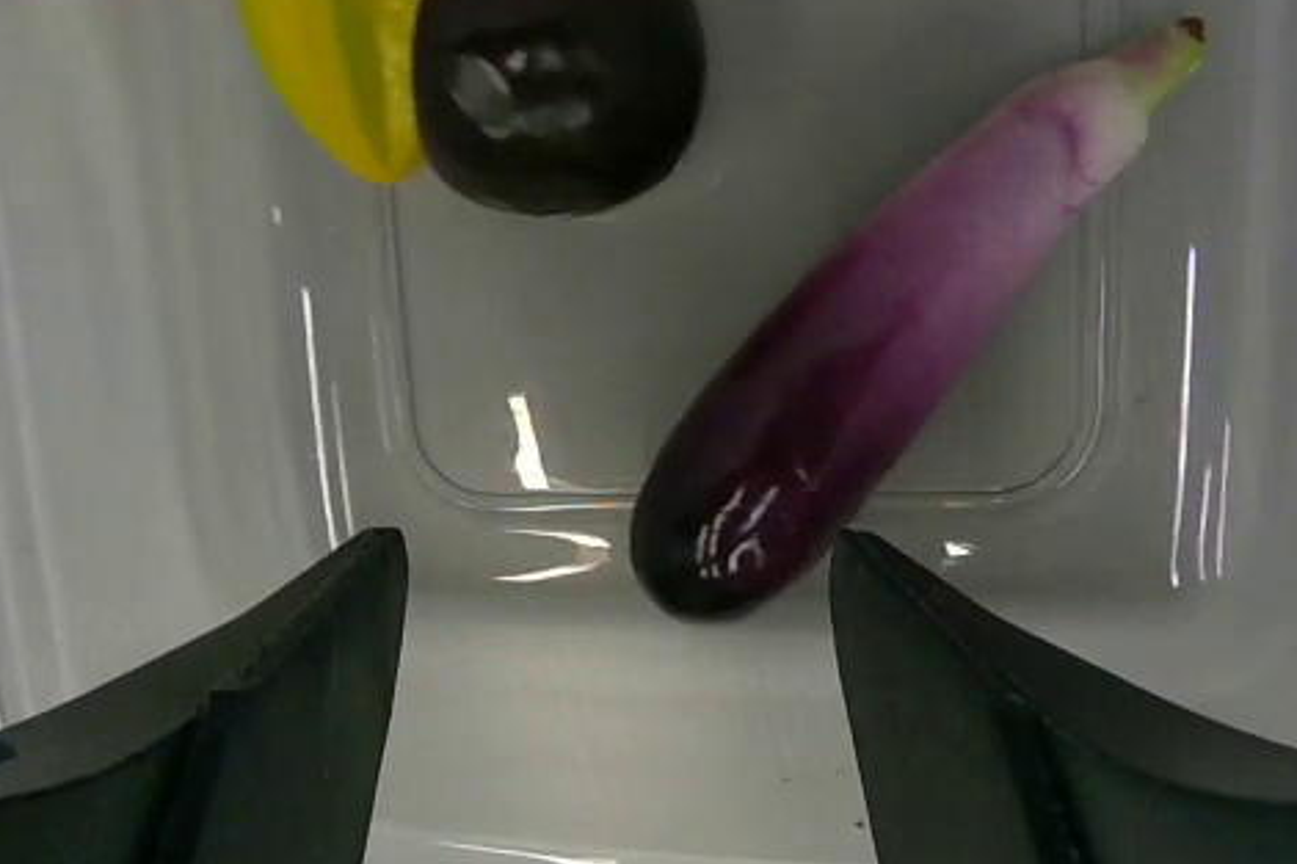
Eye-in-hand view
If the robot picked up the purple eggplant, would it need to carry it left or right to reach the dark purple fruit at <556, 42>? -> left
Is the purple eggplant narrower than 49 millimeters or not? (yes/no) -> yes
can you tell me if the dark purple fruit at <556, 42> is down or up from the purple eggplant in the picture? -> up
